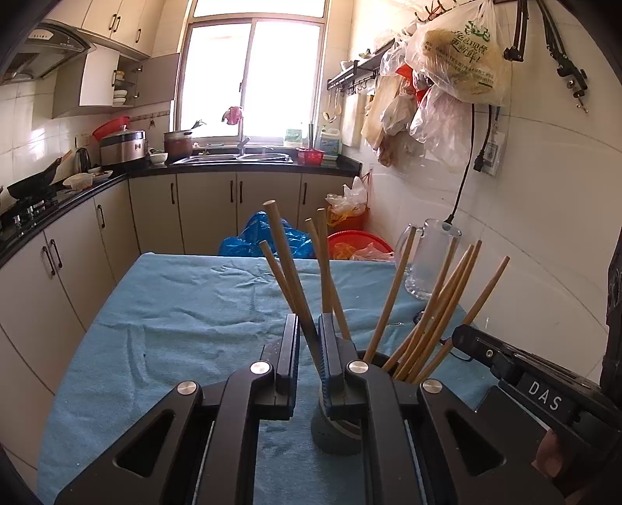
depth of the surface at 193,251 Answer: 142 cm.
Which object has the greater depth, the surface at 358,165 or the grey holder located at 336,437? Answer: The surface at 358,165.
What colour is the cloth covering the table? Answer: The cloth is blue.
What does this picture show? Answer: It shows a dark two-jawed gripper in front of a holder of wooden sticks on a covered table in a kitchen.
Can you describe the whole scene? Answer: A gripper with two dark jaws reaches over a table with a cloth on it, where a dark round holder contains several wooden sticks and a clear jug stands nearby. Behind the table is a kitchen with pale cabinets, a dark countertop, a sink under a bright window and a stove on the left. Plastic bags hang from a rack on the tiled wall to the right.
